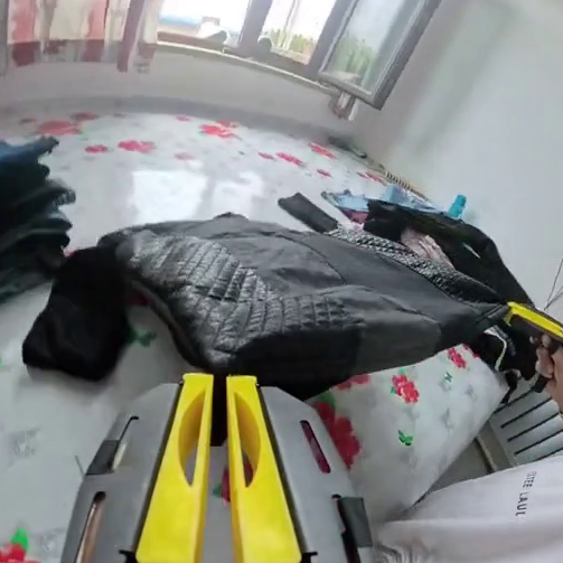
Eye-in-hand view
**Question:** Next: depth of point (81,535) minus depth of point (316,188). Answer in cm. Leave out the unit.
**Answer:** -132.0

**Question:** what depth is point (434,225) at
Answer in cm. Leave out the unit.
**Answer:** 106.9

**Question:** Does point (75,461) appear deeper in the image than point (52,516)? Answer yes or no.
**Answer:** yes

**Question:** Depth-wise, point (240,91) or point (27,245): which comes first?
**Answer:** point (27,245)

